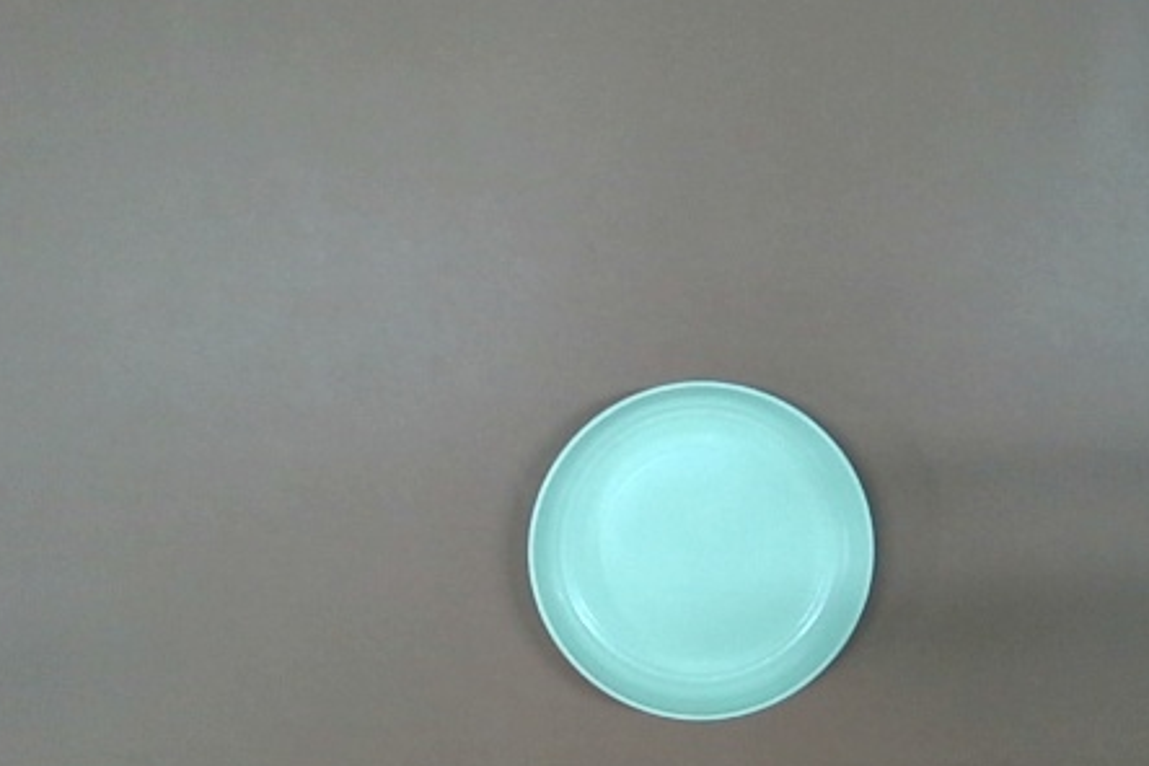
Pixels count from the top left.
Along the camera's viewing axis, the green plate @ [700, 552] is 60.2 cm out.
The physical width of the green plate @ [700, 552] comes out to 20.1 cm.
